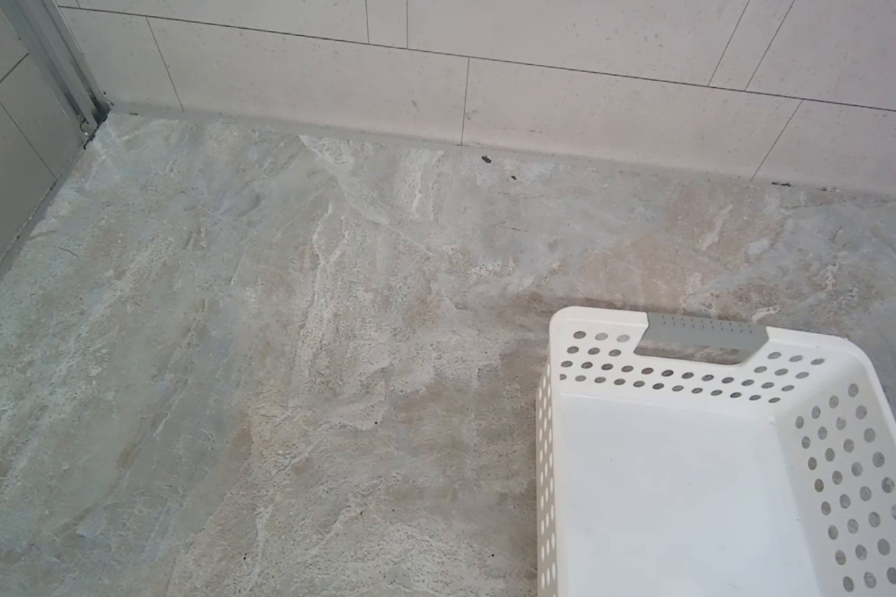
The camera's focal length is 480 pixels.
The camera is 32.0 cm above the table.
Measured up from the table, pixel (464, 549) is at 0.0 cm.
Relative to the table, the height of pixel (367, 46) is 6.7 cm.
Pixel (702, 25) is 10.9 cm above the table.
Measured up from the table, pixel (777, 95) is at 5.8 cm.
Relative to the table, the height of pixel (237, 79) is 2.6 cm.
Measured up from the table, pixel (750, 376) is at 2.6 cm.
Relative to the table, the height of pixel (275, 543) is 0.0 cm.
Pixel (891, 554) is 3.8 cm above the table.
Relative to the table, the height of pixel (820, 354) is 5.5 cm.
